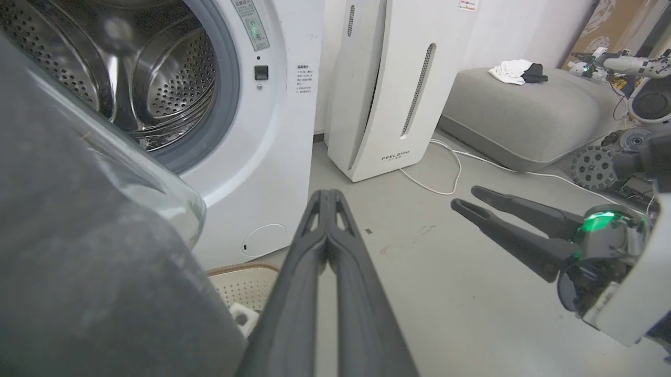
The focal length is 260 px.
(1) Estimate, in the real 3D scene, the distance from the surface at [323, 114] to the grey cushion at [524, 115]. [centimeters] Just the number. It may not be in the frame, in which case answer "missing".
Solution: 80.1
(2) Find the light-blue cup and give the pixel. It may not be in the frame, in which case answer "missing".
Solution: missing
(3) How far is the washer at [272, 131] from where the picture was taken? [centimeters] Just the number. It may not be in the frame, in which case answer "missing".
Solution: 46.7
